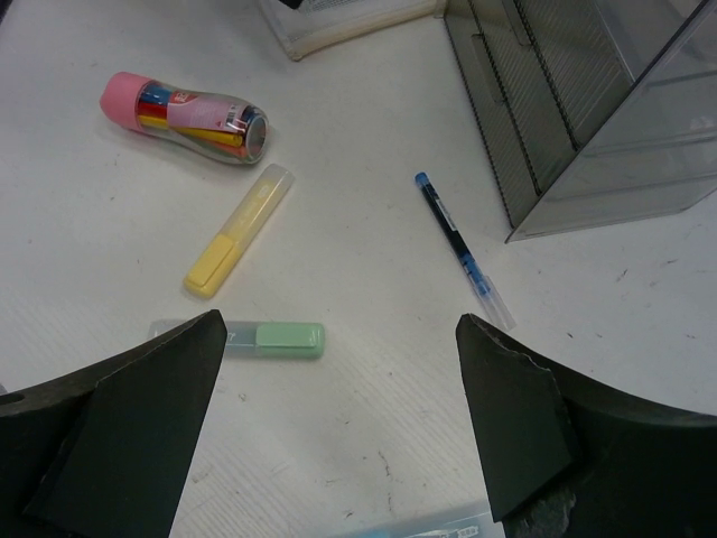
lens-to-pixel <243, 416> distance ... 287 millimetres
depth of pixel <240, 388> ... 293 millimetres
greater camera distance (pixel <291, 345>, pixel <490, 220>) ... pixel <490, 220>
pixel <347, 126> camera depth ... 377 millimetres
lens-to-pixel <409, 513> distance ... 270 millimetres
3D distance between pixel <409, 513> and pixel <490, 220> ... 219 millimetres
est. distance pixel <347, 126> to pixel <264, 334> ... 195 millimetres
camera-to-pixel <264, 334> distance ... 293 millimetres
